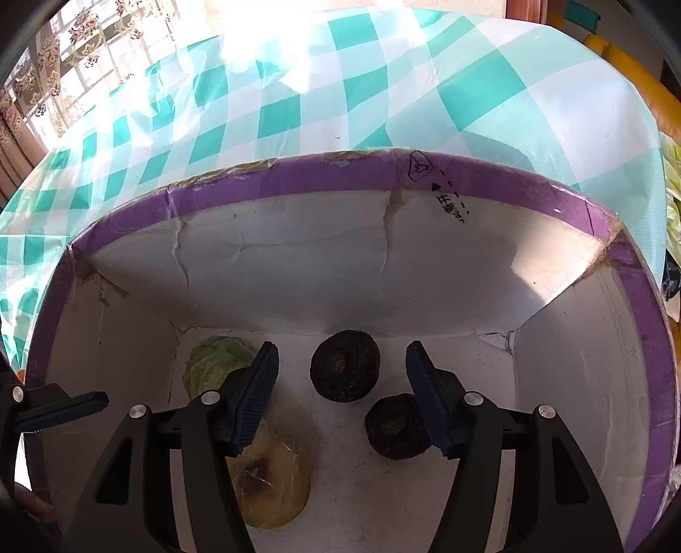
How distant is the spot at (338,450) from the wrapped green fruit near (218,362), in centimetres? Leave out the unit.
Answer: 8.4
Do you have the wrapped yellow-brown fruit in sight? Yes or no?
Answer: yes
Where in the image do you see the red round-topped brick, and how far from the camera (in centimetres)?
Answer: not found
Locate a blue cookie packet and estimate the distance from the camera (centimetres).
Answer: no blue cookie packet in view
